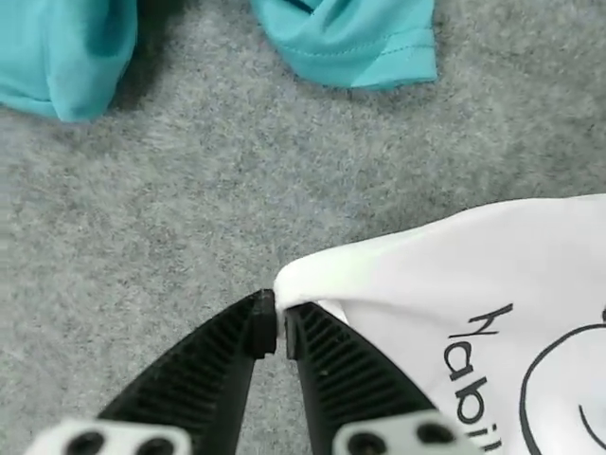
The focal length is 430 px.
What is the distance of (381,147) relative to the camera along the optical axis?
176 mm

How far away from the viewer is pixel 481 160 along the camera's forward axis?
0.566ft

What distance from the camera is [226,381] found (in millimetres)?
92

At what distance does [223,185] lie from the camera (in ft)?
0.612

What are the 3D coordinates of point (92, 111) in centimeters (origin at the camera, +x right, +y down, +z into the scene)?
(-7.7, -4.3, 16.6)

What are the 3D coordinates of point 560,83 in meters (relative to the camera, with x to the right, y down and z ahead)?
(0.101, -0.053, 0.164)

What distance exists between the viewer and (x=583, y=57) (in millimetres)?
162

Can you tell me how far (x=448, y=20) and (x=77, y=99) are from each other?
0.465 ft

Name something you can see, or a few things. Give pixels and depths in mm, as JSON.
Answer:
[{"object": "teal shirt", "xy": [350, 37], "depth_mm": 151}]

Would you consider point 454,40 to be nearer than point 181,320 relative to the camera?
Yes

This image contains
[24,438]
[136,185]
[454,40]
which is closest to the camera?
[454,40]

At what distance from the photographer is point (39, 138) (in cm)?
19.3

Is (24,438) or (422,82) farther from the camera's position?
(24,438)

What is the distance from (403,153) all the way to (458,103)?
0.091 ft

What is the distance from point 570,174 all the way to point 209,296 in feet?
0.518

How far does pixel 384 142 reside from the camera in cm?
17.6

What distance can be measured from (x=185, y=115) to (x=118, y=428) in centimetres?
13.7

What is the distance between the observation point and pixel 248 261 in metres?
0.191
